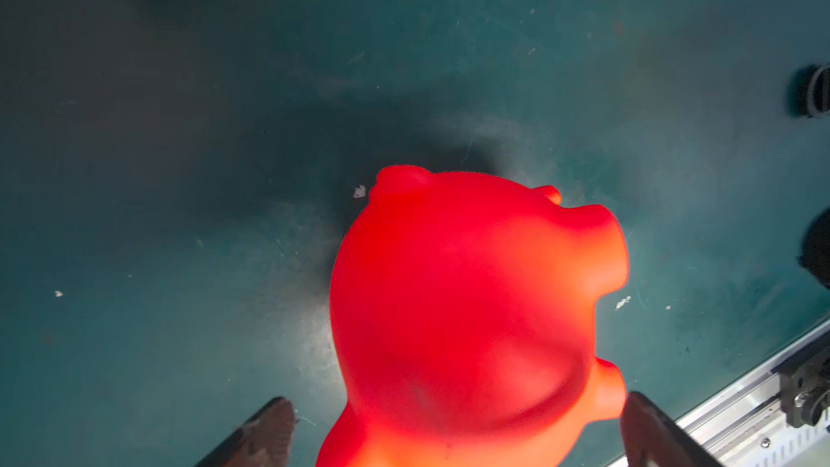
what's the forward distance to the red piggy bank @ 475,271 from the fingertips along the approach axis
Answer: 1.8 centimetres
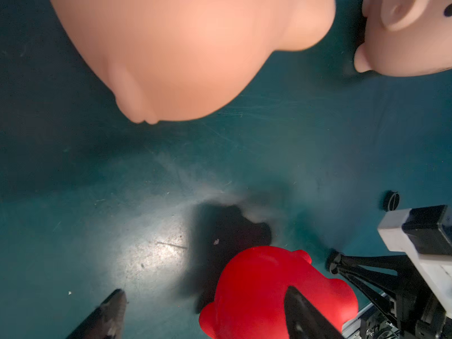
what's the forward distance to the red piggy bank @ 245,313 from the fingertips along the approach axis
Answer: 1.9 centimetres
